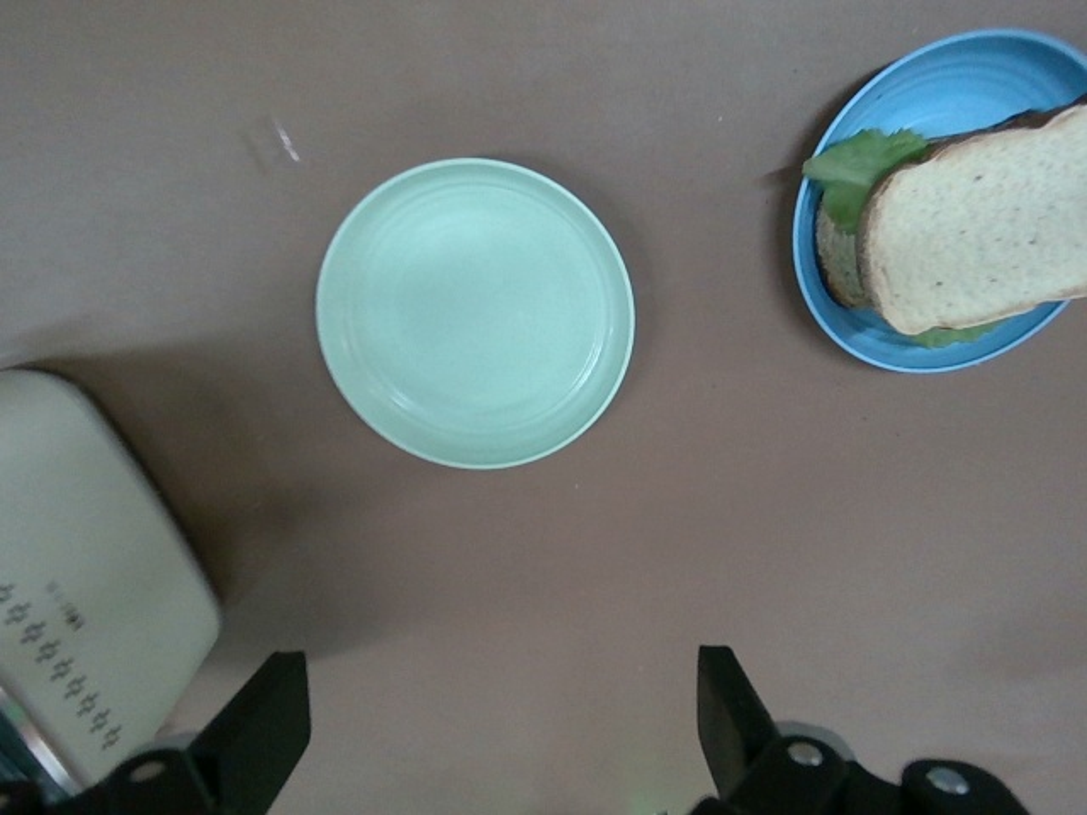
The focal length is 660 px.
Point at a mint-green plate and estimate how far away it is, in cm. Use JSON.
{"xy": [478, 313], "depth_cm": 42.6}
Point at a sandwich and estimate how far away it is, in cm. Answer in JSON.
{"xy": [982, 223], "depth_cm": 36.2}
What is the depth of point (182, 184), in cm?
40.2
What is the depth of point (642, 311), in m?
0.44
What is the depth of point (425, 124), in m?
0.39
